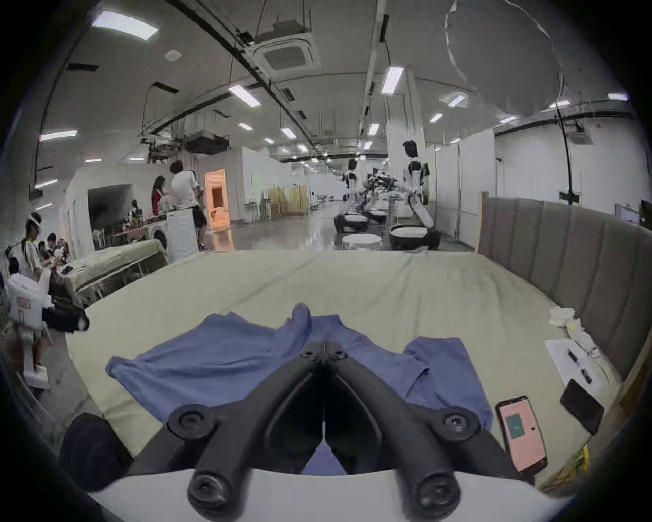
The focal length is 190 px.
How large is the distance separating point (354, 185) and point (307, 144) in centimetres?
519.2

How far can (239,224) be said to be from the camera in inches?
267.00

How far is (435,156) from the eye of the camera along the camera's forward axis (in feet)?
10.816

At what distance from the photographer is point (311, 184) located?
755.5cm

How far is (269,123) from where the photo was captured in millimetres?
6423

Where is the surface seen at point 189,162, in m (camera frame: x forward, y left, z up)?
(5.820, 5.466, 3.949)

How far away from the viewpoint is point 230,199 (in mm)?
6703

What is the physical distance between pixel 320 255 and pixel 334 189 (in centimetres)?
704.3

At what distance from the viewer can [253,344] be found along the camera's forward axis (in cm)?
38.5

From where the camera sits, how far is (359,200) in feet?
13.005

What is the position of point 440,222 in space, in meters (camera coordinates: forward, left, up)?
(3.471, -2.354, 0.800)

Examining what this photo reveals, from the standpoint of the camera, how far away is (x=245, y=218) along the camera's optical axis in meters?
6.836

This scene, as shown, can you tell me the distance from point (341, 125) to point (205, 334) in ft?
30.283

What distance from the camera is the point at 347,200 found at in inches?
150.19

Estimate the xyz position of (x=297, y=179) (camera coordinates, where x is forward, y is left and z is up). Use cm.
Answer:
(756.7, 119.3, 340.8)

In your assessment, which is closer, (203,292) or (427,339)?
(427,339)

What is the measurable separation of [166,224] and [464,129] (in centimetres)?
1130.6

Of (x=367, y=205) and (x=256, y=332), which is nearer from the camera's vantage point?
(x=256, y=332)

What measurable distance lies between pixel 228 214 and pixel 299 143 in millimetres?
4216

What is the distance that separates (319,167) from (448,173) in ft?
18.176

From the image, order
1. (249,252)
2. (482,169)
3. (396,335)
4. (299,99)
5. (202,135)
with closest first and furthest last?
(396,335) < (249,252) < (482,169) < (202,135) < (299,99)

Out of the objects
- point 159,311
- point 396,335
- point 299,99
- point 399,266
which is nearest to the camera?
point 396,335
